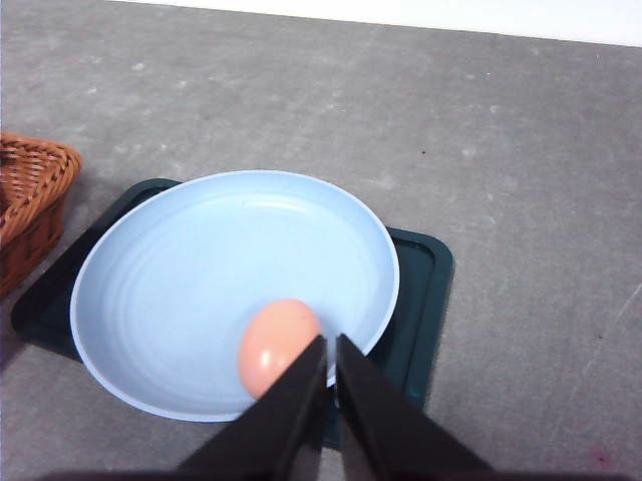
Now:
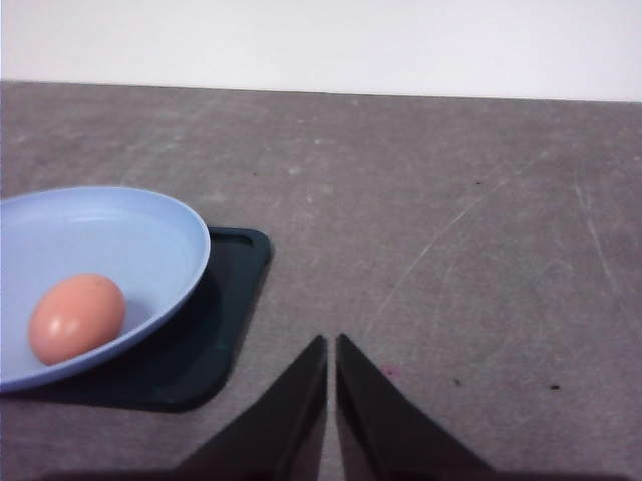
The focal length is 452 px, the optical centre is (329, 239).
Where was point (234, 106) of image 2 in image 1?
[393, 51]
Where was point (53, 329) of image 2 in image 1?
[263, 364]
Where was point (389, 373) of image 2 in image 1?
[600, 459]
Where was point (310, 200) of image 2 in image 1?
[491, 197]
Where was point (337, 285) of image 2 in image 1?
[532, 324]
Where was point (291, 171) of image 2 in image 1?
[465, 152]
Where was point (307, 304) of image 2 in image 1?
[499, 346]
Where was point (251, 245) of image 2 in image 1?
[432, 257]
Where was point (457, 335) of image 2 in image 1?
out of view
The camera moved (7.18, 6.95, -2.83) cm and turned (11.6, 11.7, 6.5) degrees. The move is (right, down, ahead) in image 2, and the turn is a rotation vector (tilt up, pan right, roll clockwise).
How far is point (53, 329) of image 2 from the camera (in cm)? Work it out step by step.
In image 1: (263, 364)
Lens distortion: small
Corrected for the turn = (263, 364) rotated by (-11.6, -11.7, -6.5) degrees = (177, 493)
Disparity in y = 493 - 329 = 164 px
Pixels from centre = 493 - 239 = 254 px
Depth = (focal length × move down - pixels from centre × move ahead) / disparity = (452 × 6.95 - 254 × (-2.83)) / 164 = (3141.4 - (-718.82)) / 164 = 3860.22 / 164 = 23.5 cm
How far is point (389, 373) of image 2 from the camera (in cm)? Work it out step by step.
In image 1: (600, 459)
Lens distortion: small
Corrected for the turn = (600, 459) rotated by (-11.6, -11.7, -6.5) degrees = (537, 525)
Disparity in y = 525 - 373 = 152 px
Pixels from centre = 525 - 239 = 286 px
Depth = (focal length × move down - pixels from centre × move ahead) / disparity = (452 × 6.95 - 286 × (-2.83)) / 152 = (3141.4 - (-809.38)) / 152 = 3950.78 / 152 = 26.0 cm
